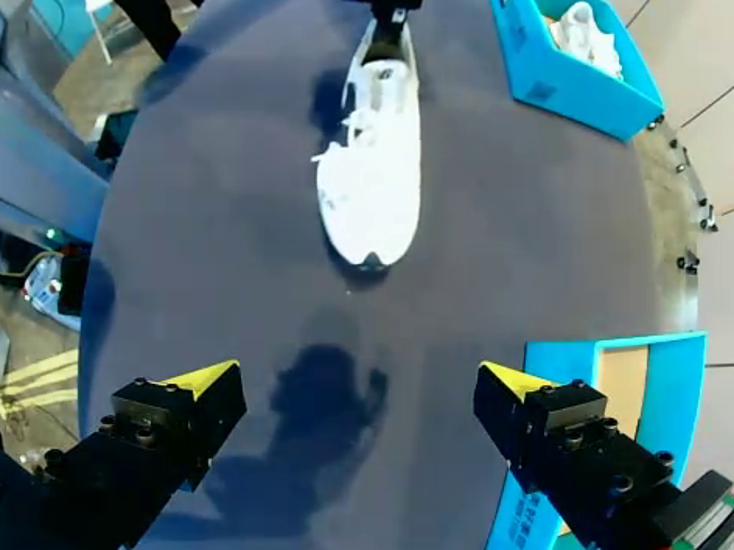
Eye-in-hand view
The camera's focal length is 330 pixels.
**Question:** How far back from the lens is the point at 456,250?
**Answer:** 0.420 meters

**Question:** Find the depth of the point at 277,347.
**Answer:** 0.379 meters

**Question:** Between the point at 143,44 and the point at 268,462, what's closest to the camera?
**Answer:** the point at 268,462

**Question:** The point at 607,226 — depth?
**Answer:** 0.454 meters

